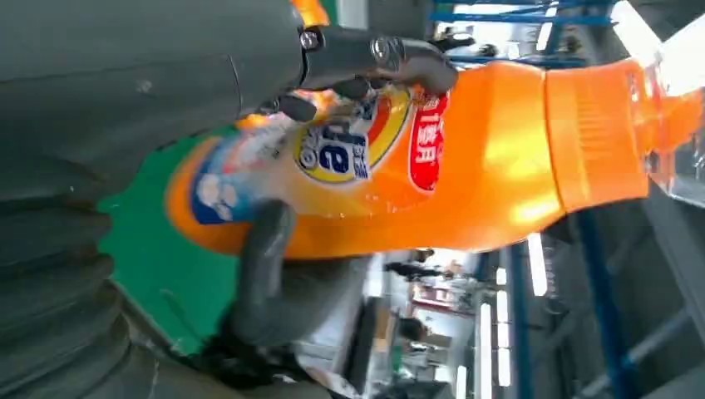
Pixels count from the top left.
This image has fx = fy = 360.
**Question:** What's the range from the camera to the spot at pixel (658, 200) (m)? Round it.
**Answer:** 2.0

